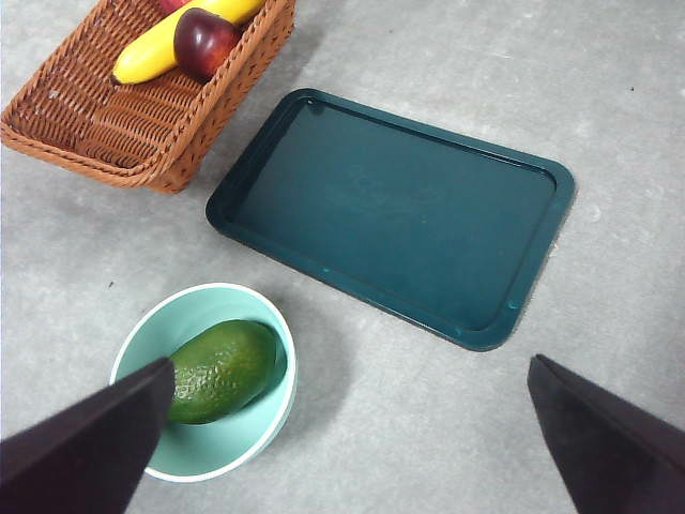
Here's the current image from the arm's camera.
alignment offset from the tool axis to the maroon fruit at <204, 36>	12.7 cm left, 9.7 cm up.
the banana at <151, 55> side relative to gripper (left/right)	Left.
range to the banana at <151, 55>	45.0 cm.
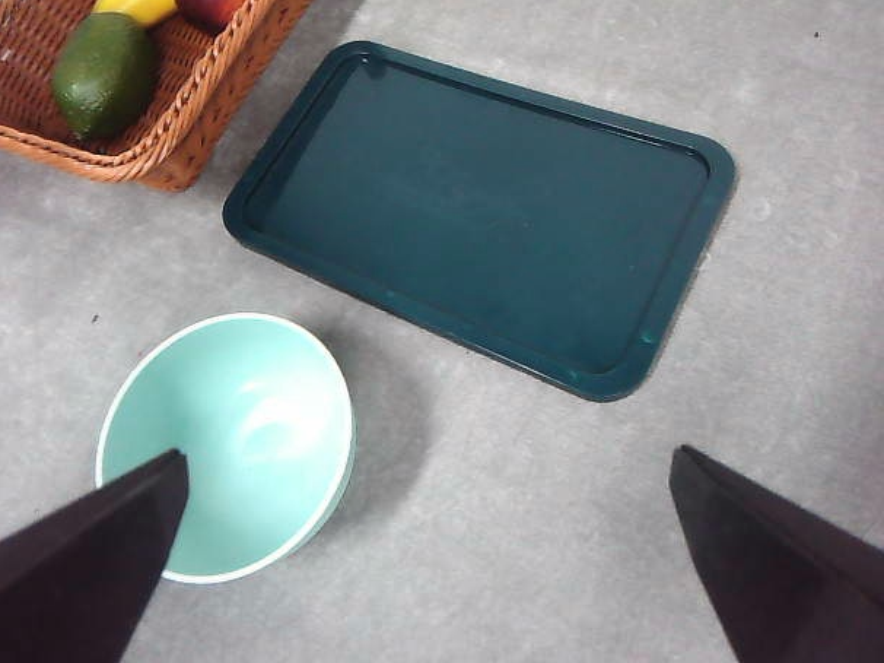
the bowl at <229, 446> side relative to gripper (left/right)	Left.
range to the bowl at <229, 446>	34.4 cm.
